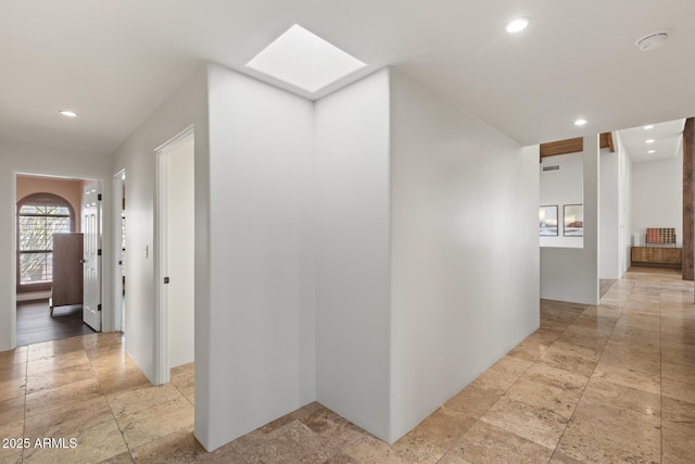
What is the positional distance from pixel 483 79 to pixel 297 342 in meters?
2.38

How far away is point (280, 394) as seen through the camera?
97.8 inches

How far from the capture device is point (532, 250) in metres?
4.38

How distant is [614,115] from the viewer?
314cm

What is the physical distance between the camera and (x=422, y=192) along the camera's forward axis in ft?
8.07

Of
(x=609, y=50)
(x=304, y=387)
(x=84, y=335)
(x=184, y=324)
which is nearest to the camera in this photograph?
(x=609, y=50)

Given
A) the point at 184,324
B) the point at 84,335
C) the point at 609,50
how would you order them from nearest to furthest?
the point at 609,50 < the point at 184,324 < the point at 84,335

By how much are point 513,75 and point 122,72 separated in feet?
8.87

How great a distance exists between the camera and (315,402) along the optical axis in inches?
106

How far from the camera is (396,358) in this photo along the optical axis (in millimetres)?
2227

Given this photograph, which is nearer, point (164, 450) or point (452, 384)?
point (164, 450)

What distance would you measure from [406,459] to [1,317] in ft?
16.0

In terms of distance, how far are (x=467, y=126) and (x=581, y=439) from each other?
248 cm

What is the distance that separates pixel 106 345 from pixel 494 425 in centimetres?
439

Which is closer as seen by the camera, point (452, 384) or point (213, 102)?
point (213, 102)

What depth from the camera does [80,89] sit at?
262 cm

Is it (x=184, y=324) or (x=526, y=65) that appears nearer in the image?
(x=526, y=65)

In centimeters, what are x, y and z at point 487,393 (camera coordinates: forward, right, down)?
(283, 117, 136)

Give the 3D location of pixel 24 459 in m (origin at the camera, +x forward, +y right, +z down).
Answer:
(2.07, -1.99, 1.39)

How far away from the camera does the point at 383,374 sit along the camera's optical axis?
2.21 m

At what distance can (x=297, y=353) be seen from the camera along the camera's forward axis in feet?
8.55

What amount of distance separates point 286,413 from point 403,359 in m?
1.00

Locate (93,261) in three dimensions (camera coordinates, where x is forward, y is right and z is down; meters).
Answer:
(4.89, -3.69, 0.43)
